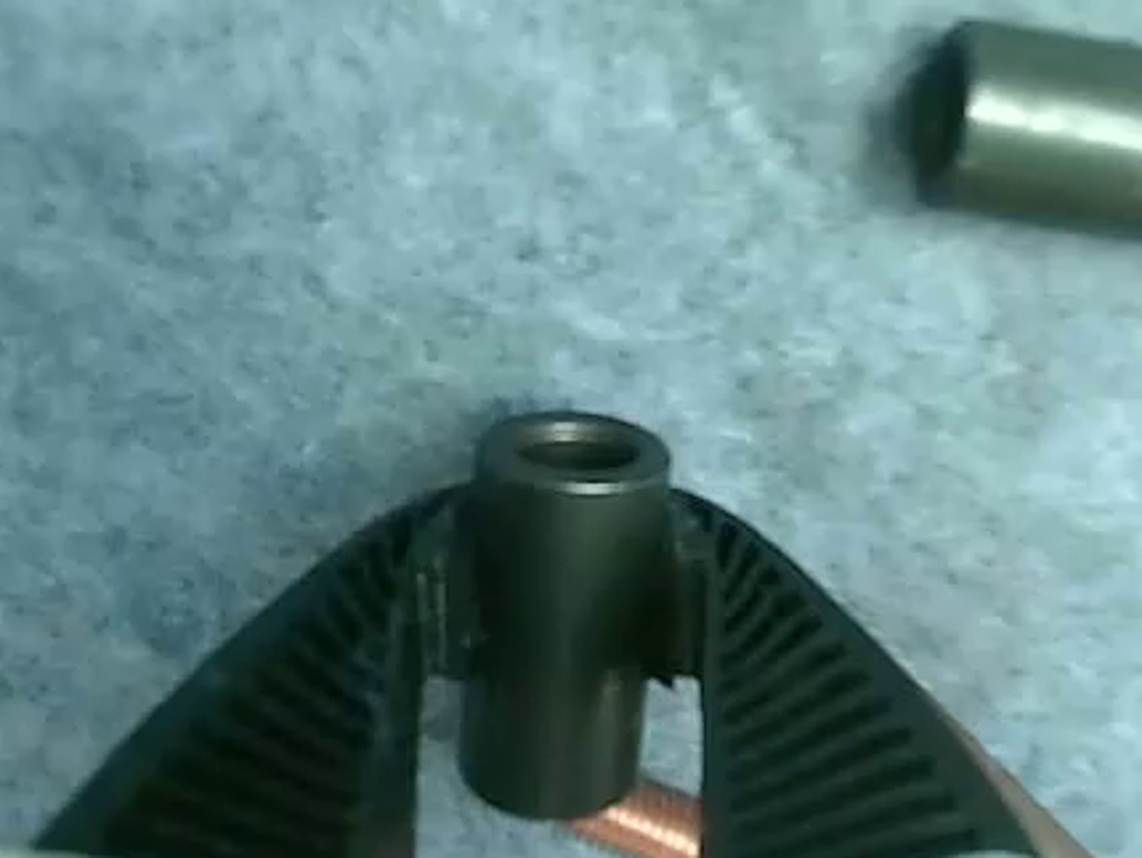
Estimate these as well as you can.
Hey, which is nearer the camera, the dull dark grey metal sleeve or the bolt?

dull dark grey metal sleeve

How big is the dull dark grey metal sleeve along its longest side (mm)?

38

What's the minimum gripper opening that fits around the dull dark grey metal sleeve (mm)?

16

